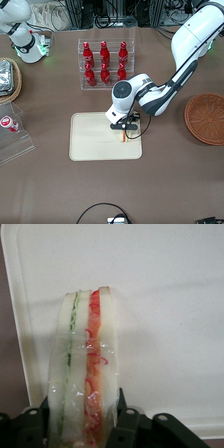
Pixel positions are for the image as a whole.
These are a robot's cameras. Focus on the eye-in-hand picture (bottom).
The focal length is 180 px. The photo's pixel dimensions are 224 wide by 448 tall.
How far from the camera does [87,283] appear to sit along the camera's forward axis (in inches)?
7.57

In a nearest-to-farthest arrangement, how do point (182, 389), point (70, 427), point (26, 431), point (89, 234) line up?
point (26, 431) < point (70, 427) < point (89, 234) < point (182, 389)

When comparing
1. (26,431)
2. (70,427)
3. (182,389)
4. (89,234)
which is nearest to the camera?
(26,431)

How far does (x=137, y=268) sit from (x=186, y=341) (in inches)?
3.74

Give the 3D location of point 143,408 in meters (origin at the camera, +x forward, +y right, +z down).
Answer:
(0.212, 0.037, 0.085)

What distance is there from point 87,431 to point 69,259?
0.534ft

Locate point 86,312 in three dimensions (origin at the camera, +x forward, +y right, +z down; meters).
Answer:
(0.160, -0.023, -0.021)

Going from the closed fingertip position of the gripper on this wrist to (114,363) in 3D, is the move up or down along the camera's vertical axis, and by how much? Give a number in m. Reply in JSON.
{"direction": "up", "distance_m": 0.034}

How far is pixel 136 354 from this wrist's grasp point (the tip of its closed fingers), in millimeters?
73

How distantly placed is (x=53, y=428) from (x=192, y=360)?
15.9cm

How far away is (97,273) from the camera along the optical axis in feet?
0.627

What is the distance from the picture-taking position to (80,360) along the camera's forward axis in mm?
133

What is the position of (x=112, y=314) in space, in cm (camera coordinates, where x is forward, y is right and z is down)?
(15.9, 0.0, -1.9)

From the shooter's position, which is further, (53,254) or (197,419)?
(197,419)

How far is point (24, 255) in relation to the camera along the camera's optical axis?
0.187 metres

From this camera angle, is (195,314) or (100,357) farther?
(195,314)

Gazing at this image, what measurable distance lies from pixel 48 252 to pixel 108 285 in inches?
2.83

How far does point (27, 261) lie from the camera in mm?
188

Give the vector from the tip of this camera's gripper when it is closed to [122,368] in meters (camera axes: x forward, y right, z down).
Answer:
(0.044, 0.034, -0.019)

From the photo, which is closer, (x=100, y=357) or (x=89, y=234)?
(x=100, y=357)

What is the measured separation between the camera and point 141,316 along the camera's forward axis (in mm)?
198

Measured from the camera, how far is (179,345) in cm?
20.3

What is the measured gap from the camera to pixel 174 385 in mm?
209

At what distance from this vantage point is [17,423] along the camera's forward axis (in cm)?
10.6

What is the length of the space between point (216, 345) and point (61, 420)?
17.7 centimetres

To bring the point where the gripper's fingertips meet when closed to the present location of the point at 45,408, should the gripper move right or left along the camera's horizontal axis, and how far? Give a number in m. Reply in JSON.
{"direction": "left", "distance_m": 0.024}

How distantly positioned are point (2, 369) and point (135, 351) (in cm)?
16.0
